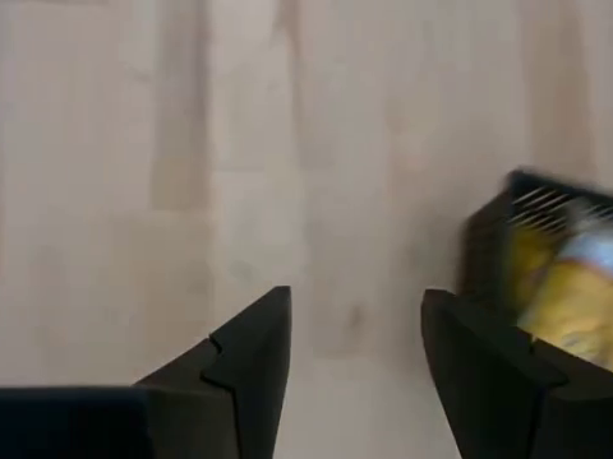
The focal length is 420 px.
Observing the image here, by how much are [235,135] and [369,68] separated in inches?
3.23

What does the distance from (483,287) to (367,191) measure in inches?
2.92

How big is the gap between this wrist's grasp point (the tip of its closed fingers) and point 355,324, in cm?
10.7

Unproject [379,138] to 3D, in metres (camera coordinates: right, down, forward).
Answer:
(0.040, -0.049, 0.221)

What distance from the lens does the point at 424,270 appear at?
0.220m

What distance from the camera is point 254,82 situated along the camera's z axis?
0.212m

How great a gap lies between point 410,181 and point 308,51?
0.288ft

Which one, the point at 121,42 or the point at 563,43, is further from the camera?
the point at 563,43

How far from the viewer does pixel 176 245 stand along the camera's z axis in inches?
7.85

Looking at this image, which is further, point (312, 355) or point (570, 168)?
point (570, 168)

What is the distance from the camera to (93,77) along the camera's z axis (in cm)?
19.9

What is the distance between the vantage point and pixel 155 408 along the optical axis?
0.118 ft

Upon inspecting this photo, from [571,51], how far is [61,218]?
0.298 m

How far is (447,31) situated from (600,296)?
0.528 feet

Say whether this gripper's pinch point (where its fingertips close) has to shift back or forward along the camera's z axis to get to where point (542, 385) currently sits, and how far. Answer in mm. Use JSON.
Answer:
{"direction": "back", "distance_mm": 53}

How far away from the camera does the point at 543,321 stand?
165mm

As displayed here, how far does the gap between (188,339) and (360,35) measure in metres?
0.182

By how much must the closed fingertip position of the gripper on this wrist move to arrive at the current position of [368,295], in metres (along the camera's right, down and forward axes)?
(0.019, 0.015, 0.105)

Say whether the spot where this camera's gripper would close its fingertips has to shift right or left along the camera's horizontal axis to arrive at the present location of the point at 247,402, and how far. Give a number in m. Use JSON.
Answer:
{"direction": "left", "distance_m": 0.022}

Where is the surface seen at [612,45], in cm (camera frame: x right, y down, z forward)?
(19.1, -11.5, 25.1)

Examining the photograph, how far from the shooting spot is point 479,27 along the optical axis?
0.774 feet

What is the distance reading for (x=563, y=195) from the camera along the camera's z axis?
0.179 meters

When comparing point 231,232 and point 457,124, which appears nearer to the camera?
point 231,232

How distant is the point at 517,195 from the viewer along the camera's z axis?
180 millimetres

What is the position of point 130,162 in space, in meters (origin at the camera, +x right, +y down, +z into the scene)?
(-0.084, -0.032, 0.199)
